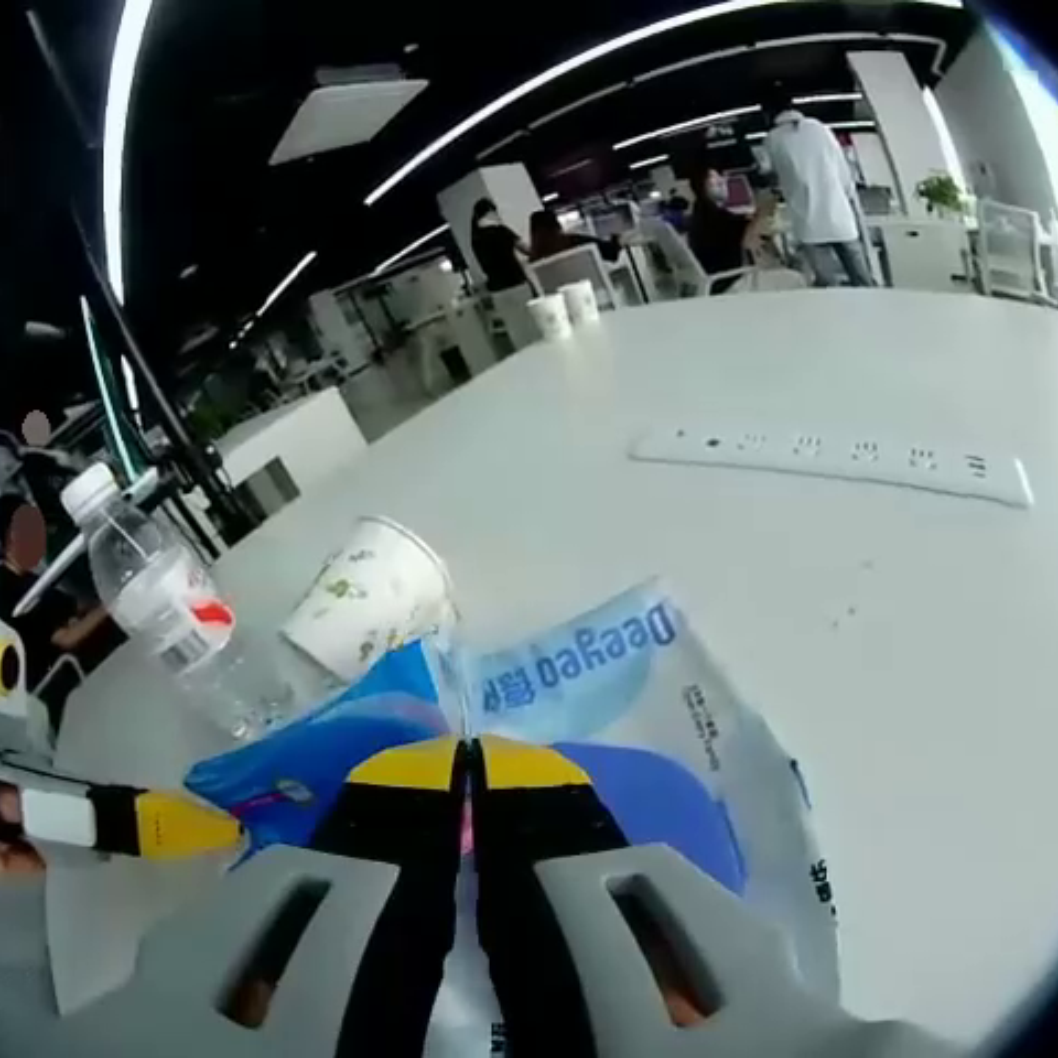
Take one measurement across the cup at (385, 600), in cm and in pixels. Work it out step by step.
Actual span ≈ 8.2 cm
Edge pixels: (333, 674), (426, 543)
Apparent span = √((426 − 333)² + (674 − 543)²) = 161 px
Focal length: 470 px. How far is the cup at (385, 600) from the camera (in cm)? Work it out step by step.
Distance = focal length × actual span / apparent span = 470 × 8.2 / 161 = 23.9 cm
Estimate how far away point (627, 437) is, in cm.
35.8
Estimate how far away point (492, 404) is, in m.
0.60
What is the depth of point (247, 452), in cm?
172.8
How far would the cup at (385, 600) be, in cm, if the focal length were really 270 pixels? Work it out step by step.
Distance = focal length × actual span / apparent span = 270 × 8.2 / 161 = 13.8 cm
